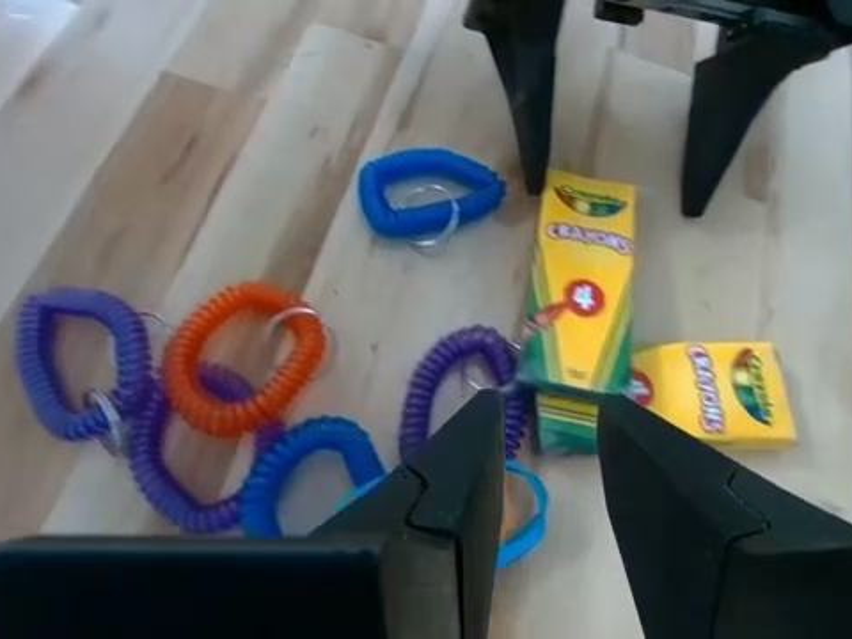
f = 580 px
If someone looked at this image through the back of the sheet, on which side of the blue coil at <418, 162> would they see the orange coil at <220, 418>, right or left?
right

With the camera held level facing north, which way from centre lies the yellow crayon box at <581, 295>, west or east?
east

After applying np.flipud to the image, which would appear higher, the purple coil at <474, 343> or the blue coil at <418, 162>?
the purple coil

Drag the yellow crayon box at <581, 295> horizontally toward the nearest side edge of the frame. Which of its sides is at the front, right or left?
right

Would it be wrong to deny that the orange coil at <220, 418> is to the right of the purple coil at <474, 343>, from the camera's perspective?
no

